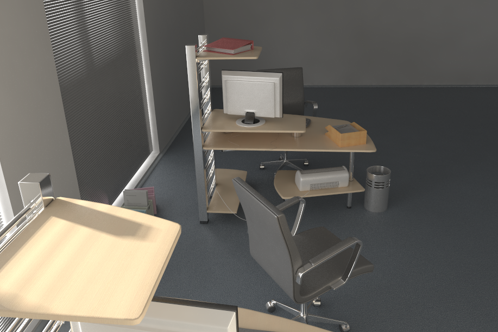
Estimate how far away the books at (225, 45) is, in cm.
386.6
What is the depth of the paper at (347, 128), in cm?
399.1
